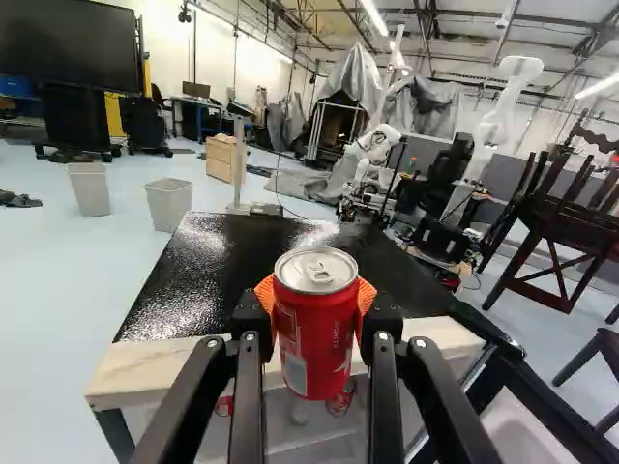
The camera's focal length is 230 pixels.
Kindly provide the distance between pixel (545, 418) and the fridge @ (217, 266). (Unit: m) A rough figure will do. 0.45
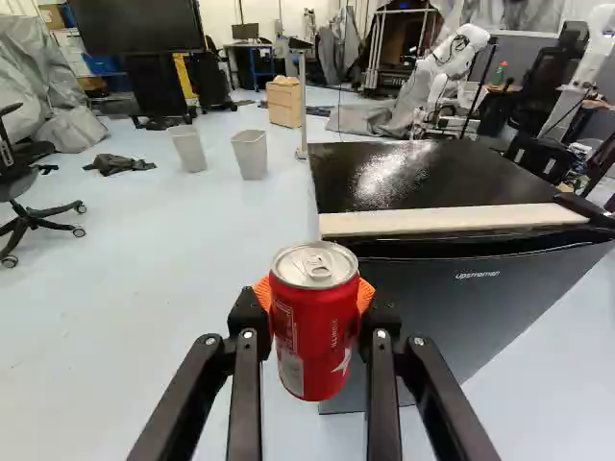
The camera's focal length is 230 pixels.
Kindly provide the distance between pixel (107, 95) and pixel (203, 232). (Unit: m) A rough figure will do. 5.10
